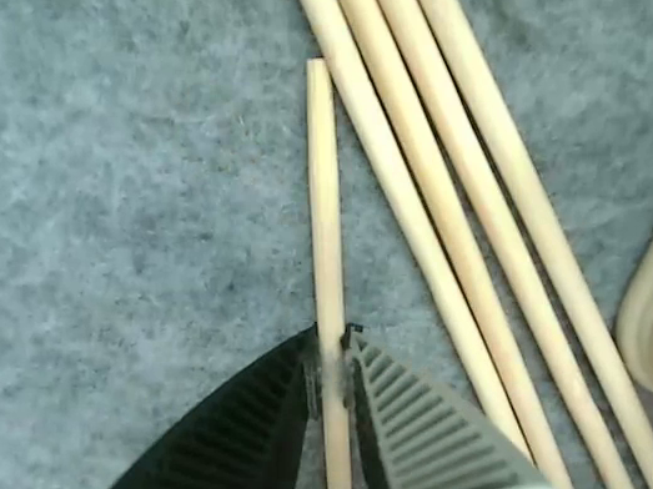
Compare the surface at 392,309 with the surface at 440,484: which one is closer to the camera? The surface at 440,484 is closest.
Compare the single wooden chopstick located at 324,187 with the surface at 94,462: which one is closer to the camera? The single wooden chopstick located at 324,187 is closest.
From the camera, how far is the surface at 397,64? That's 100 mm.
